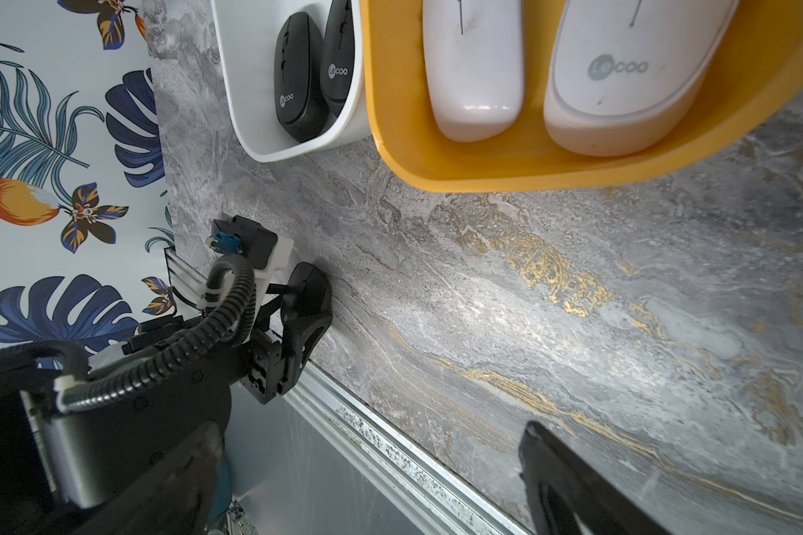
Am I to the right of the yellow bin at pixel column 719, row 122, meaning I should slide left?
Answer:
no
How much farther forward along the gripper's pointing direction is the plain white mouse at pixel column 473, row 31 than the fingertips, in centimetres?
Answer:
approximately 13.3 centimetres
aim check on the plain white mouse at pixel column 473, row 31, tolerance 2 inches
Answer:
no
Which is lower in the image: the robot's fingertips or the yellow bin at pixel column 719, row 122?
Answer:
the robot's fingertips
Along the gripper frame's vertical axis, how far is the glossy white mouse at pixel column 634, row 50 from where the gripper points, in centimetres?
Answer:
10.6 centimetres up
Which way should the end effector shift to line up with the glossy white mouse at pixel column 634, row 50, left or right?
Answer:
right
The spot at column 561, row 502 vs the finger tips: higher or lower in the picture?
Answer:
lower
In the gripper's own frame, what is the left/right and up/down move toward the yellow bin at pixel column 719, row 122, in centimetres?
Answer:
10.6 centimetres right; 8.3 centimetres up
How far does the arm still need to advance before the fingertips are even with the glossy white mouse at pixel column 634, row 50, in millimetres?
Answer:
approximately 83 millimetres
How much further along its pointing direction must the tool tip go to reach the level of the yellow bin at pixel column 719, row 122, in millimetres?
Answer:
approximately 42 millimetres
